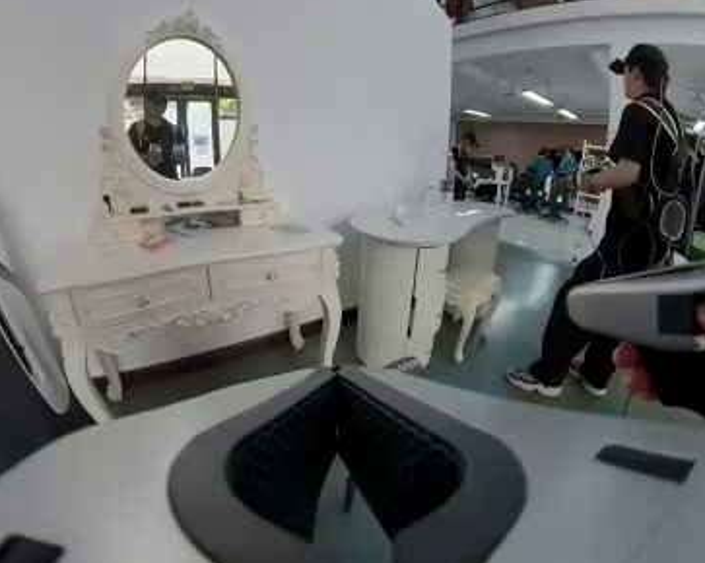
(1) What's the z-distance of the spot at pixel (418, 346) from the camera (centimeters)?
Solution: 141.9 cm
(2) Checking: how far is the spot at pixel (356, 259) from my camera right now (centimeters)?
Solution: 175.4 cm
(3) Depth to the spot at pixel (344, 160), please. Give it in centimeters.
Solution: 143.3 cm
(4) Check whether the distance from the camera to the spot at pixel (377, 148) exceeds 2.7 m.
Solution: No
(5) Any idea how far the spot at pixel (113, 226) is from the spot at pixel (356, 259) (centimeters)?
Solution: 126.5 cm
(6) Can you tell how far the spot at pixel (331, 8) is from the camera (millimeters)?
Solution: 1035 mm
